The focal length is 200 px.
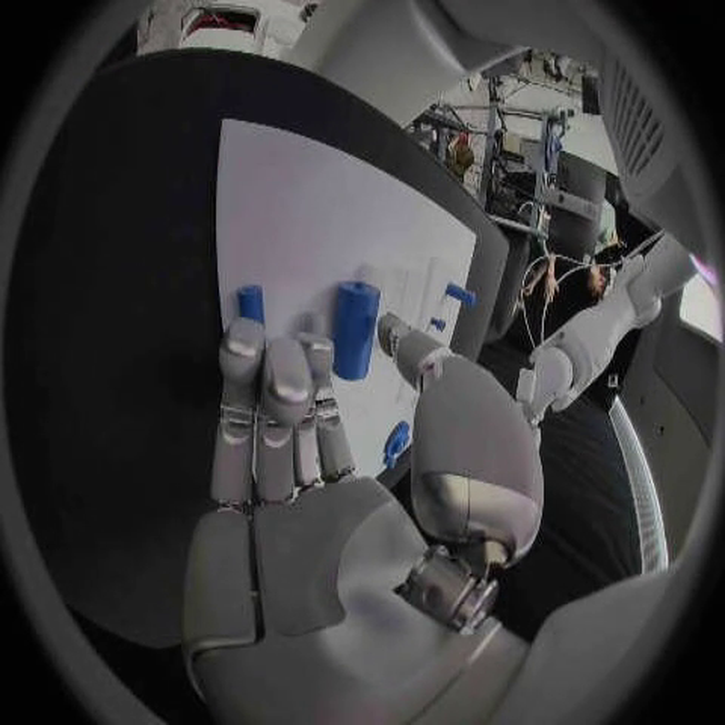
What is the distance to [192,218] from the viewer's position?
0.077m

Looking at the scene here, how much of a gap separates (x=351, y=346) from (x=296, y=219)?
83 mm

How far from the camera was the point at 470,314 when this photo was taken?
0.429 m

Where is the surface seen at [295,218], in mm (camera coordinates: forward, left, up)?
(112, 38, 72)

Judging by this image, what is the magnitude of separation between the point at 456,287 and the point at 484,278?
0.246 m

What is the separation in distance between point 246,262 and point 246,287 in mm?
13

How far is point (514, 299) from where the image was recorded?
3.558 ft

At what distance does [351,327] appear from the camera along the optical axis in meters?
0.150

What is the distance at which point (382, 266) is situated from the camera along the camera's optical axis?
17.9 centimetres

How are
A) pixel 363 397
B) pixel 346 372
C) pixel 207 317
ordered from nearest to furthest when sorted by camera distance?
1. pixel 207 317
2. pixel 346 372
3. pixel 363 397

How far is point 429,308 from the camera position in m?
0.258

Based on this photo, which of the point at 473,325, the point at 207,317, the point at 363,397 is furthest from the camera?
the point at 473,325

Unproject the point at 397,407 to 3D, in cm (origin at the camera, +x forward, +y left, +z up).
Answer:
(31.6, -6.6, -5.8)

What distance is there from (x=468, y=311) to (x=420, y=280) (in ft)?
0.841

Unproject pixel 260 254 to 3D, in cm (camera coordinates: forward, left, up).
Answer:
(10.7, 5.7, 5.1)

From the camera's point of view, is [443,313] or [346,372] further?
[443,313]

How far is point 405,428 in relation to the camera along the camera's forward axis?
352 millimetres

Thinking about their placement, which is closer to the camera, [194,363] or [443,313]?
[194,363]

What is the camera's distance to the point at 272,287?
0.121 metres

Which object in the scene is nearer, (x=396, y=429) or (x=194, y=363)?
(x=194, y=363)

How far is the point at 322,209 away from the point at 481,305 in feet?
1.652

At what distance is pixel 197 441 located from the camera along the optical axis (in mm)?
120

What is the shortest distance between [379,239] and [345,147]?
0.225 feet
